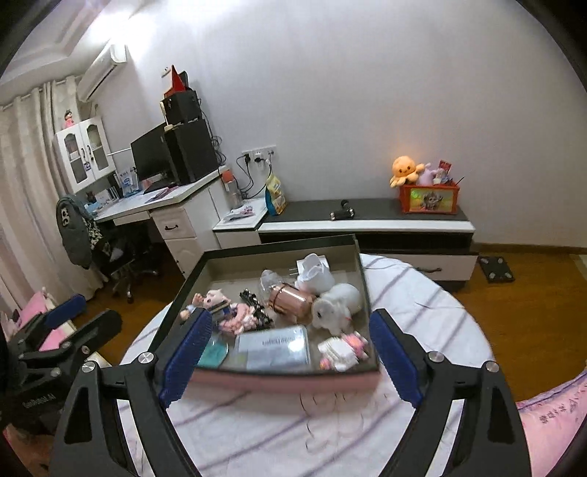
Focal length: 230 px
What does the rose-gold metal cylinder seen at column 288, row 300 measure across?
Answer: Around 3.9 cm across.
the rose-gold metal cylinder seen at column 288, row 300 vs the orange plush seen at column 404, row 169, which is further away
Answer: It's the orange plush.
Compute the norm of the vector from the orange plush seen at column 404, row 169 to the rose-gold metal cylinder seen at column 288, row 300.
Answer: Just about 104.3 cm.
